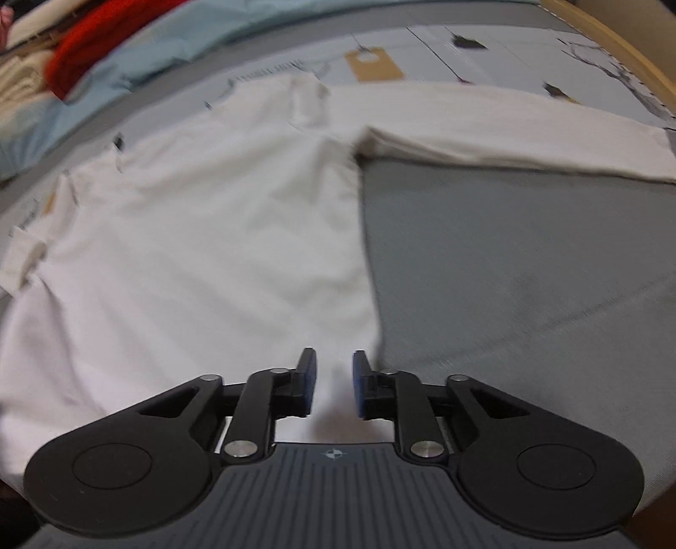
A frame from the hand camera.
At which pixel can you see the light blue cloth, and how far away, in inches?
column 190, row 47, 19.6 in
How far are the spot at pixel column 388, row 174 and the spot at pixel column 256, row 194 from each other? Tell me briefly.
Estimated: 4.8 in.
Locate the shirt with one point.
column 203, row 237
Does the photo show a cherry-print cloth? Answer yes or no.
No
